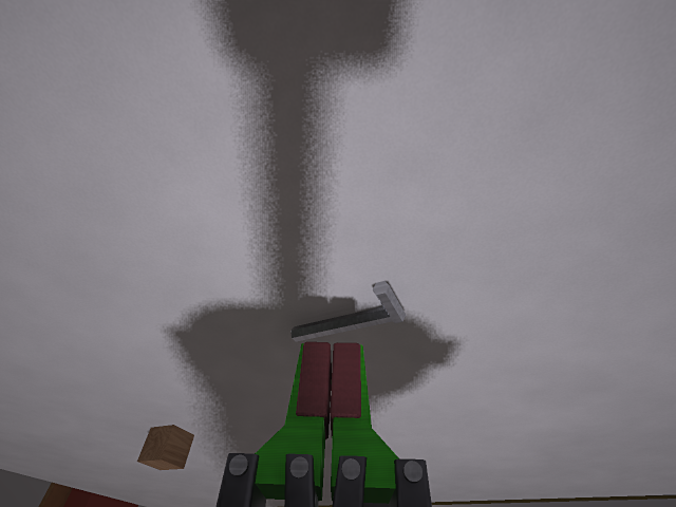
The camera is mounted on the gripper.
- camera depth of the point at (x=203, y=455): 30.0 centimeters
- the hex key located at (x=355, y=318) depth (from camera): 13.7 centimeters
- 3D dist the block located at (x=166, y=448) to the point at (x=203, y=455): 7.4 centimeters
